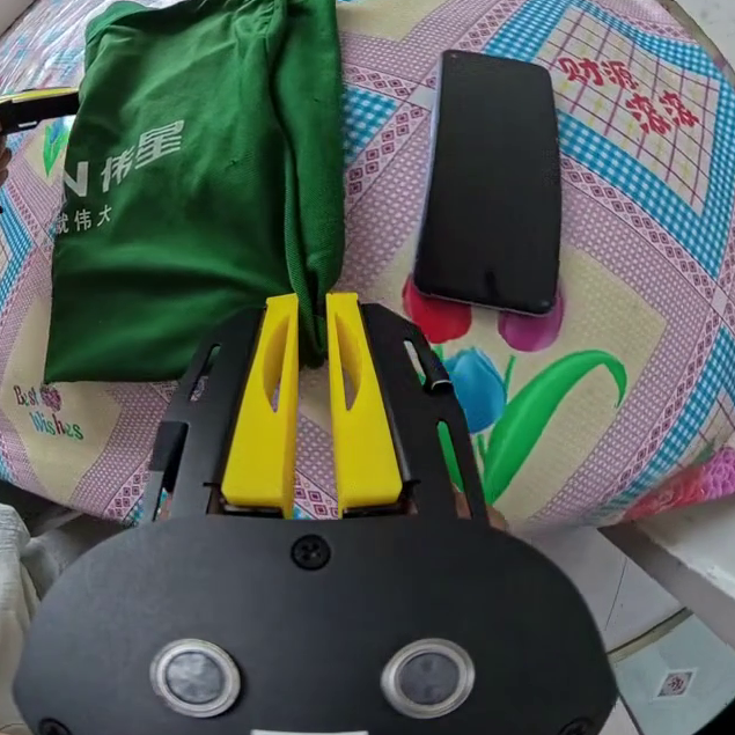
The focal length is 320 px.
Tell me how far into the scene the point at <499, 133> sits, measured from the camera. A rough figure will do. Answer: 17 cm
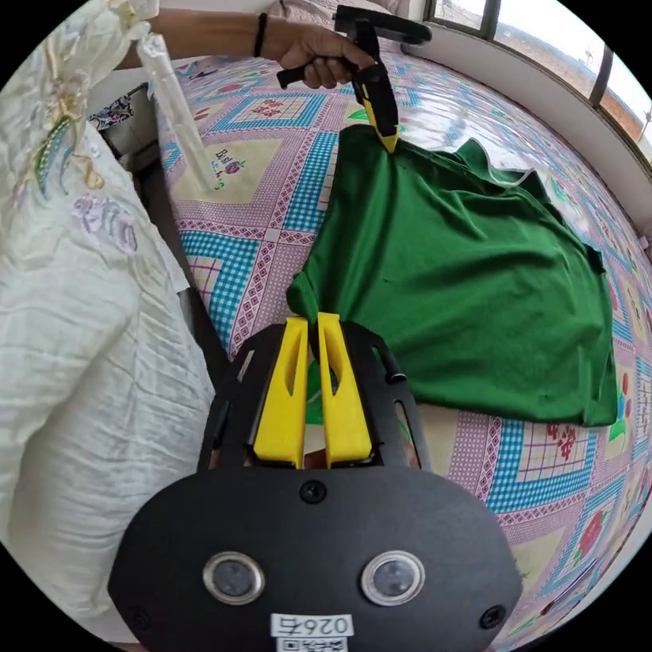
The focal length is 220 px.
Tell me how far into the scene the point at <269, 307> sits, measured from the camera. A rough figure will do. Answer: 24 cm
